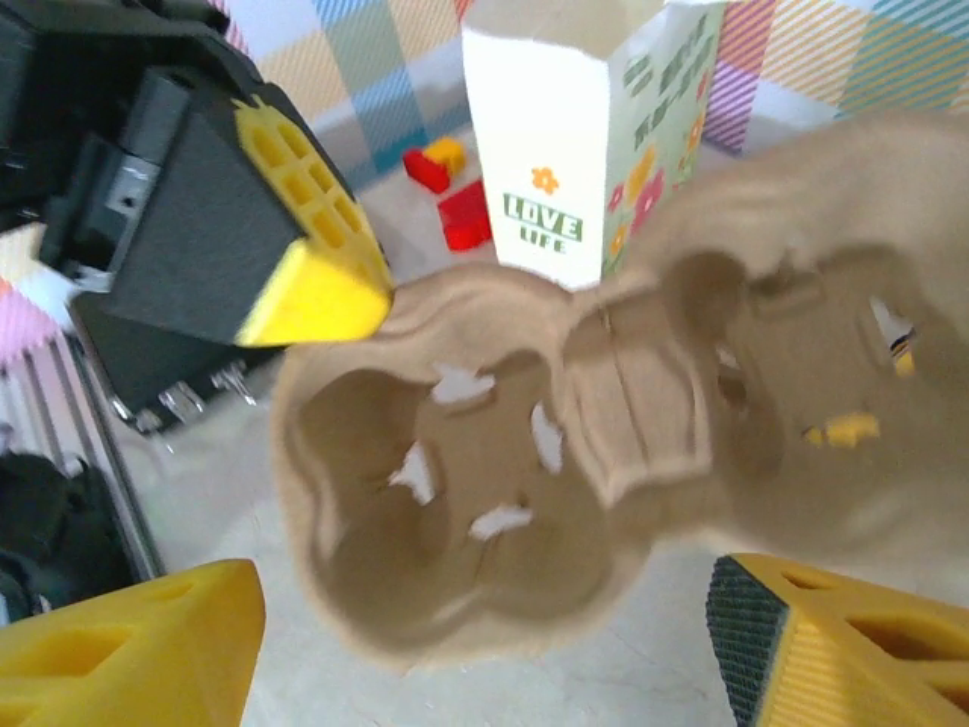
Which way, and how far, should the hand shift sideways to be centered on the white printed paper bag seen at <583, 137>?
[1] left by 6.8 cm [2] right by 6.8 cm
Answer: 2
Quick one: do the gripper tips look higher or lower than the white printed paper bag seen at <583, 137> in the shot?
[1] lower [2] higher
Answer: 1
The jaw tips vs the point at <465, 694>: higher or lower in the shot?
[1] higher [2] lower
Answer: 1
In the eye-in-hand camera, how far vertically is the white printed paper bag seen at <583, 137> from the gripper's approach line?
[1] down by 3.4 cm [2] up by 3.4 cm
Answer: 2
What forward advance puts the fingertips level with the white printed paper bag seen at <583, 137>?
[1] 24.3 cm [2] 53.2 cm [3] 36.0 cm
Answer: 3
